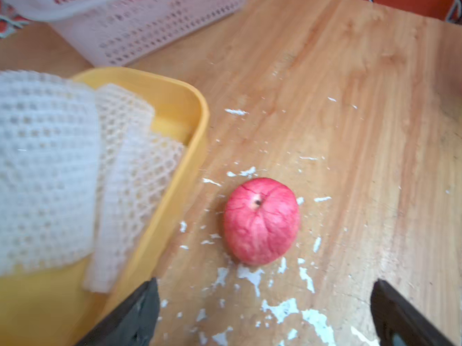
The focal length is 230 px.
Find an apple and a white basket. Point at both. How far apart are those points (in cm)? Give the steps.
Apple: pixel (261, 212), depth ≈ 18.3 cm
White basket: pixel (119, 24), depth ≈ 29.3 cm
Gap across the image ≈ 27.0 cm
Depth gap = 29.3 - 18.3 = 11.0 cm
Straight-line distance = sqrt(gap across the image^2 + depth gap^2) = sqrt(27.0^2 + 11.0^2) = 29.2 cm
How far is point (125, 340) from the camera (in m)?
0.076
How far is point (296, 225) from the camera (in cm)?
19.4
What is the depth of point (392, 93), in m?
0.346
